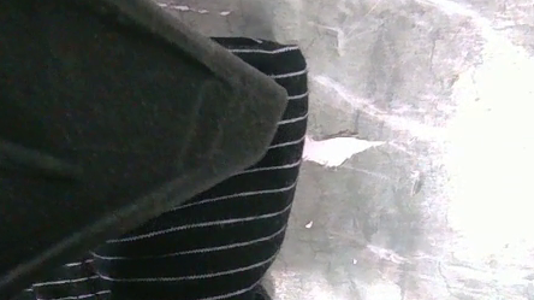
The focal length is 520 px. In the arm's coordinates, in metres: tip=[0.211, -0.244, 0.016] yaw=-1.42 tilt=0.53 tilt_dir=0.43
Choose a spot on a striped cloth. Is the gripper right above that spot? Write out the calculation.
Striped cloth: at (179, 271)
Spot straight below the gripper: (208, 261)
Offset right in the picture ≈ 0.005 m (measured parallel to the ground, though from here the point appears left of the landing spot)
Offset up in the picture ≈ 0.024 m
Picture right, in the arm's axes = (cos(yaw), sin(yaw)) = (cos(-1.42), sin(-1.42)) = (0.150, -0.989)
Picture up, in the arm's axes = (-sin(yaw), cos(yaw)) = (0.989, 0.150)
Move = offset right × picture right + offset up × picture up = 0.005 × (0.150, -0.989) + 0.024 × (0.989, 0.150) = (0.024, -0.001) m
Target = tip + move = (0.211, -0.244) + (0.024, -0.001) = (0.235, -0.245) m
Distance to move = √(0.024² + (-0.001)²) = 0.024 m
Lined up (within 0.02 m)? 0.024 ≥ 0.02, so no
